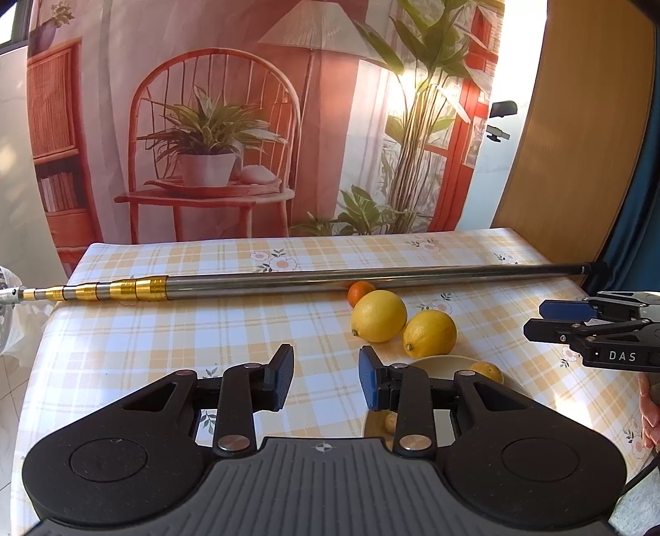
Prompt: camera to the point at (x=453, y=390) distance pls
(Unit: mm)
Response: 91

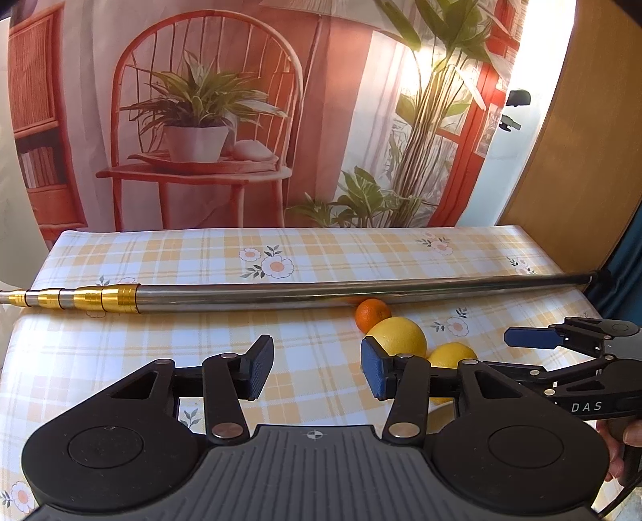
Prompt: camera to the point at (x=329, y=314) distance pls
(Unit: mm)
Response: 313

